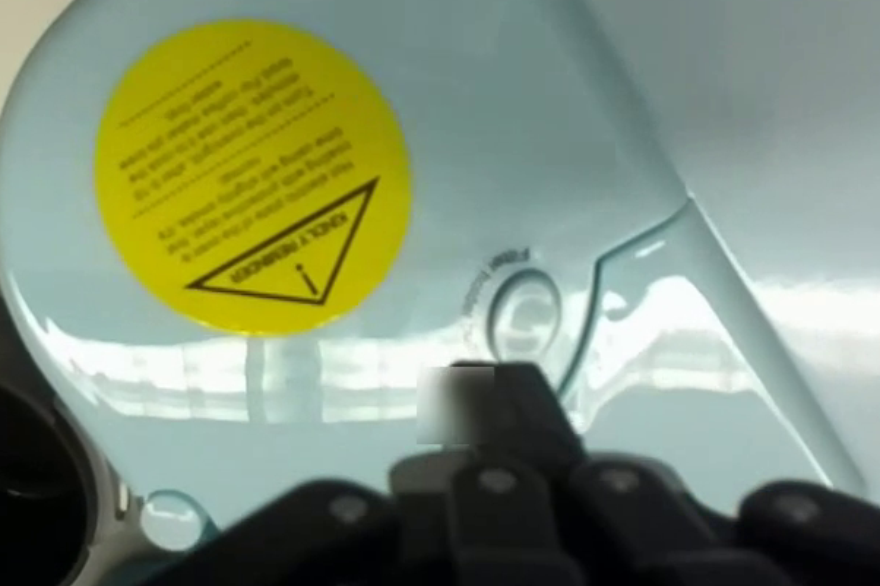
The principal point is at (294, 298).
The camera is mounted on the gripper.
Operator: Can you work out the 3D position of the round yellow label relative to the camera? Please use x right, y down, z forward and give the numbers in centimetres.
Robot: (-0.8, -2.5, 21.0)
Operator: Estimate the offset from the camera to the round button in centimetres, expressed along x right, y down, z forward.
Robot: (4.6, 0.3, 21.1)
